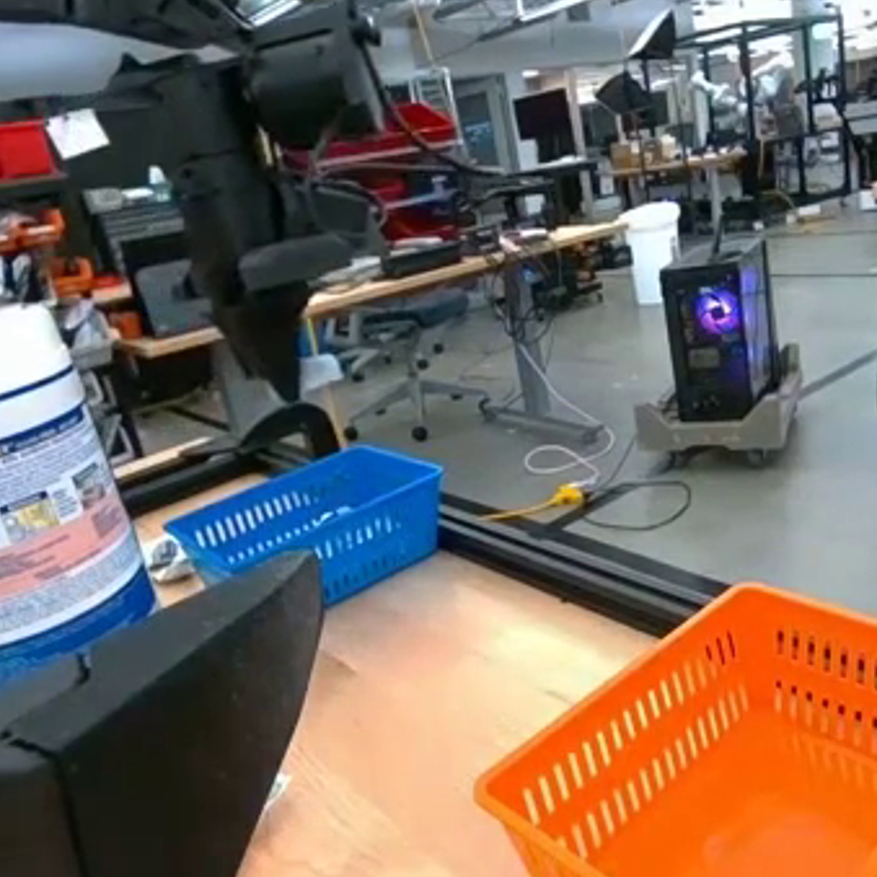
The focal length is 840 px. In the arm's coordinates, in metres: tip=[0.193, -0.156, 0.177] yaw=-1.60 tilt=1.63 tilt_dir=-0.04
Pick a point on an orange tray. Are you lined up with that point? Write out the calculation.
Orange tray: pixel (761, 769)
Spot straight below the gripper: below the picture
Error right in the picture ~ 0.046 m
Error up in the picture ~ 0.179 m
Picture right, in the arm's axes = (cos(yaw), sin(yaw)) = (cos(-1.60), sin(-1.60)) = (-0.029, -1.000)
Picture up, in the arm's axes = (-sin(yaw), cos(yaw)) = (1.000, -0.029)
Move = error right * picture right + error up * picture up = 0.046 * (-0.029, -1.000) + 0.179 * (1.000, -0.029) = (0.178, -0.051) m
Target = tip + move = (0.193, -0.156) + (0.178, -0.051) = (0.371, -0.207) m
Distance to move = sqrt(0.178**2 + (-0.051)**2) = 0.185 m
Lined up (within 0.02 m)? 0.185 >= 0.02, so no
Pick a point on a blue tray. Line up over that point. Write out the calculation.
Blue tray: pixel (384, 536)
Spot straight below the gripper: below the picture
Error right in the picture ~ -0.136 m
Error up in the picture ~ 0.386 m
Picture right, in the arm's axes = (cos(yaw), sin(yaw)) = (cos(-1.60), sin(-1.60)) = (-0.029, -1.000)
Picture up, in the arm's axes = (-sin(yaw), cos(yaw)) = (1.000, -0.029)
Move = error right * picture right + error up * picture up = -0.136 * (-0.029, -1.000) + 0.386 * (1.000, -0.029) = (0.390, 0.125) m
Target = tip + move = (0.193, -0.156) + (0.390, 0.125) = (0.583, -0.031) m
Distance to move = sqrt(0.390**2 + 0.125**2) = 0.410 m
Lined up before moving (within 0.02 m)? 0.410 >= 0.02, so no
